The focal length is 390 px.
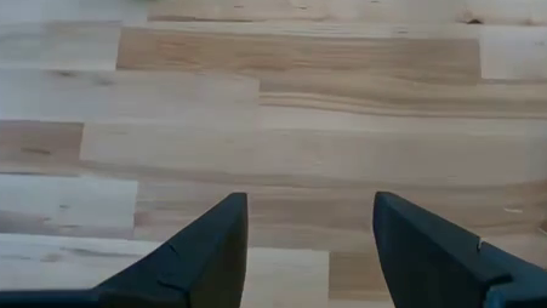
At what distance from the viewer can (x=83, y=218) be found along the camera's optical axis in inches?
11.74

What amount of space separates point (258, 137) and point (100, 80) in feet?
0.455

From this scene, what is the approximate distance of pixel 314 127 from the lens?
298 mm

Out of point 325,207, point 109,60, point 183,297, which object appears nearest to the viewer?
point 183,297

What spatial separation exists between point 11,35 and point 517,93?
0.413 m

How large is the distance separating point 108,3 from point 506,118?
1.092 ft

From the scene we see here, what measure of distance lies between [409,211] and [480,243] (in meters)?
0.018

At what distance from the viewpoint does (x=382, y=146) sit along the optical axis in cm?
29.2

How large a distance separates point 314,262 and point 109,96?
0.672 ft

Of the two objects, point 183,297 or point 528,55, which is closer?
point 183,297

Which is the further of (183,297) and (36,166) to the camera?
(36,166)

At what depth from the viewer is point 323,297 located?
0.276 m

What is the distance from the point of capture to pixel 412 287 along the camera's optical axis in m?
0.083

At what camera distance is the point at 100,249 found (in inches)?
11.54

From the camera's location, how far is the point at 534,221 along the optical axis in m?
0.275

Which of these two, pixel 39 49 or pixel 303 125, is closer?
pixel 303 125

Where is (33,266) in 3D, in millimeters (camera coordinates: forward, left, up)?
(295, 178, -83)

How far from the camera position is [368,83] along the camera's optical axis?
0.302 meters

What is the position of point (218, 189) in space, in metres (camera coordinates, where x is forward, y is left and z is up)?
(0.295, 0.040, -0.026)

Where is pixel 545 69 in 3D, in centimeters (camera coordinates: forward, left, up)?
(29.4, -20.9, 6.5)

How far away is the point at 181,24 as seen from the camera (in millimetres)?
322

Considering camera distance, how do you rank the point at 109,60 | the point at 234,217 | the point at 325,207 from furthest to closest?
the point at 109,60, the point at 325,207, the point at 234,217

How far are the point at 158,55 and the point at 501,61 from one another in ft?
0.889
